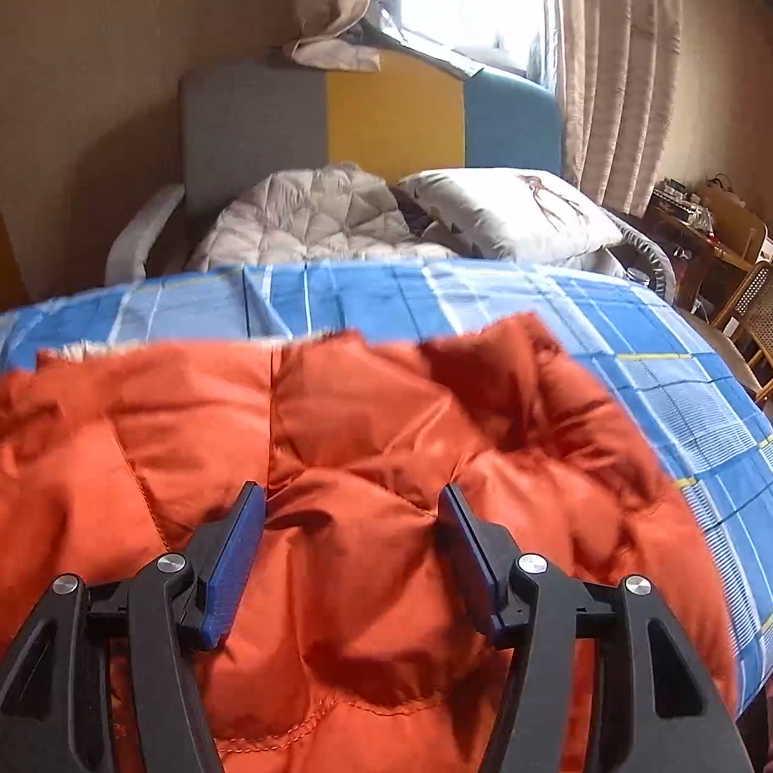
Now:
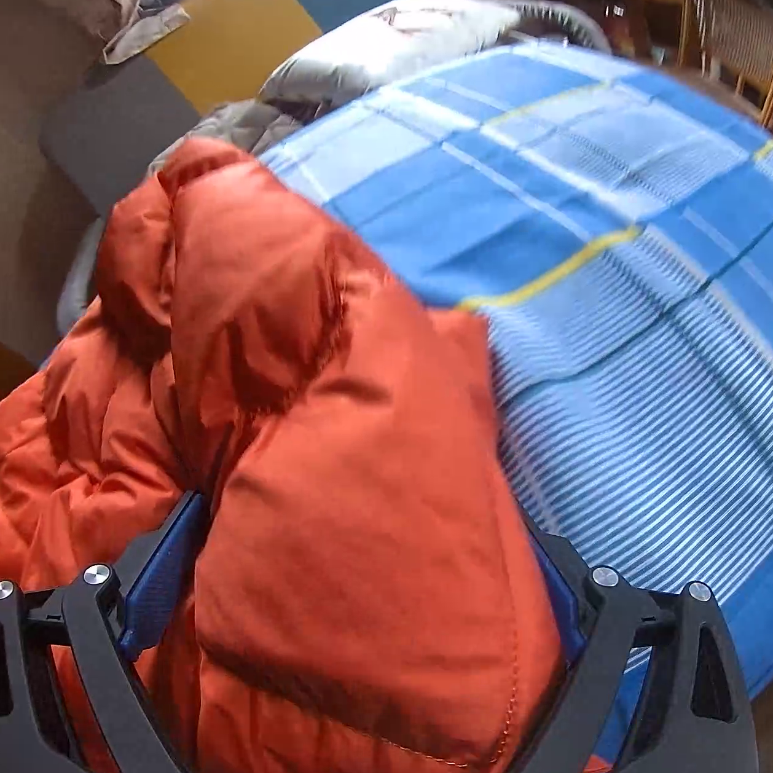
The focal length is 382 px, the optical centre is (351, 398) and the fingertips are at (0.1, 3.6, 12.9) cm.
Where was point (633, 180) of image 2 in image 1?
[694, 444]
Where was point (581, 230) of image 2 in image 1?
[669, 469]
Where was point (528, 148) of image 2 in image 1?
[642, 392]
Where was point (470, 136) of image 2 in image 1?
[610, 362]
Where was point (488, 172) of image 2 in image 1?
[622, 401]
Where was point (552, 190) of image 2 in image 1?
[656, 435]
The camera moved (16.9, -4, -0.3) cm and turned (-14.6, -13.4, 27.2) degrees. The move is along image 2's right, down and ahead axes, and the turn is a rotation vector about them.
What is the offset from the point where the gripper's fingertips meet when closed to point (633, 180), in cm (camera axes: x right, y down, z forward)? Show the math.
In image 1: (694, 444)
Lens distortion: too large to triangulate
Depth ≈ 14.9 cm
Right of the camera ≈ 16.5 cm
Down from the camera ≈ -12.7 cm
From the fingertips = (right, down, depth) - fingertips = (16.5, -12.7, 14.9) - (0.1, 3.6, 12.9) = (16.4, -16.3, 2.0) cm
Between the fingers? no
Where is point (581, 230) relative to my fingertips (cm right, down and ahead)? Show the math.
In image 1: (669, 469)
Lens distortion: too large to triangulate
Depth ≈ 15.0 cm
Right of the camera ≈ 11.4 cm
Down from the camera ≈ -8.3 cm
From the fingertips = (right, down, depth) - fingertips = (11.4, -8.3, 15.0) - (0.1, 3.6, 12.9) = (11.3, -11.9, 2.1) cm
Between the fingers? no
